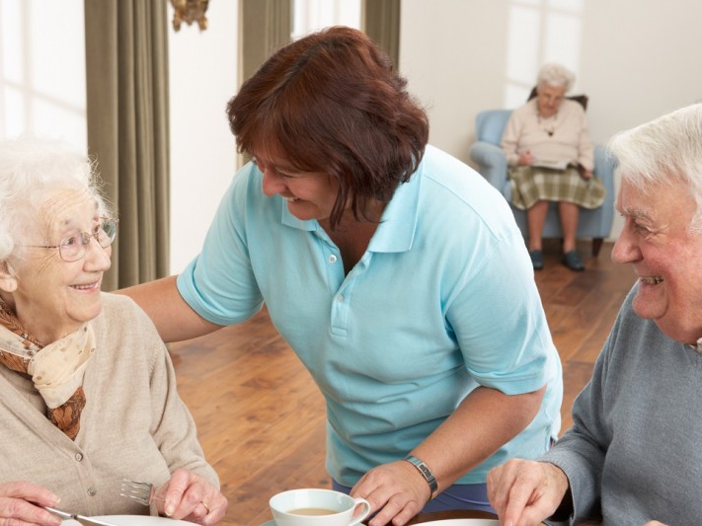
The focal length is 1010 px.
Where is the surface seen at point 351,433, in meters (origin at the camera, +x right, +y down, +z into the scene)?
(0.00, 0.31, 1.84)

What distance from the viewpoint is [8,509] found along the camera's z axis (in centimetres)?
133

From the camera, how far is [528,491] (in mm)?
1416

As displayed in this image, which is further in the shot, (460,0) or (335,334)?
(460,0)

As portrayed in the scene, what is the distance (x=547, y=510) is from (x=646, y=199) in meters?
0.46

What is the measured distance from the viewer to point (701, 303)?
4.51ft

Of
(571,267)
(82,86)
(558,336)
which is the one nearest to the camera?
(82,86)

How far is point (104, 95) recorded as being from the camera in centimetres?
423

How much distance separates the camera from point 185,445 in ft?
5.57

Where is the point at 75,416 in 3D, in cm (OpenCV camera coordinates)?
(-42, 24, 156)

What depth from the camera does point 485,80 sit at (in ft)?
27.6

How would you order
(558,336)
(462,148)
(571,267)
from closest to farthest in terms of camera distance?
(558,336) → (571,267) → (462,148)

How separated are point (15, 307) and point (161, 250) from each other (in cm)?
319

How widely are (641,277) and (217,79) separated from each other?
4.30 metres

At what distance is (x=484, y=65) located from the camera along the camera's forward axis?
841 centimetres

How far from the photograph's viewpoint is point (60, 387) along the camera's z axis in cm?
152

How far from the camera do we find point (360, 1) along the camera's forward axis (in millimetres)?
7941

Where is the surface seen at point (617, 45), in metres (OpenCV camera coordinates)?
(2.13, -1.74, 8.07)

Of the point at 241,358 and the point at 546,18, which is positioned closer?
the point at 241,358

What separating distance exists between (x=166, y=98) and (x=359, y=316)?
3233mm

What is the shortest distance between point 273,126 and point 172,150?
3.71 meters

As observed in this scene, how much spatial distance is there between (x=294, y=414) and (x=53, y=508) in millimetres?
2686

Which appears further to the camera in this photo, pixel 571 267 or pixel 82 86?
pixel 571 267
